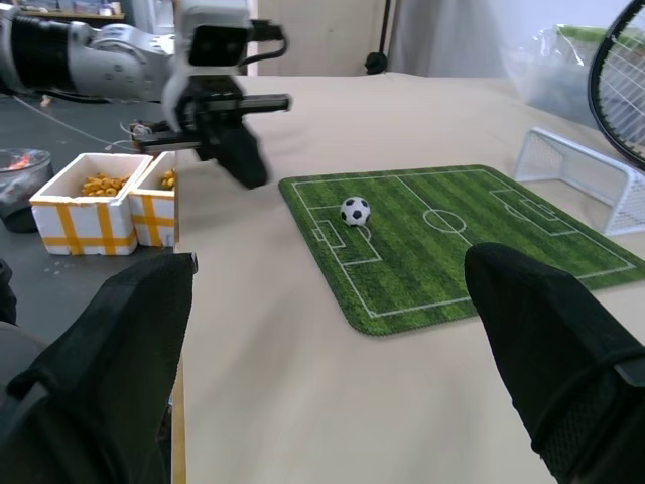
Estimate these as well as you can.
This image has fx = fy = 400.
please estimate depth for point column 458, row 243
29.1 cm
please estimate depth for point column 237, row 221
30.2 cm
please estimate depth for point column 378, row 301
23.2 cm
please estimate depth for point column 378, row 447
16.0 cm
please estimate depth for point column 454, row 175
39.4 cm
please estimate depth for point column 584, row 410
6.2 cm
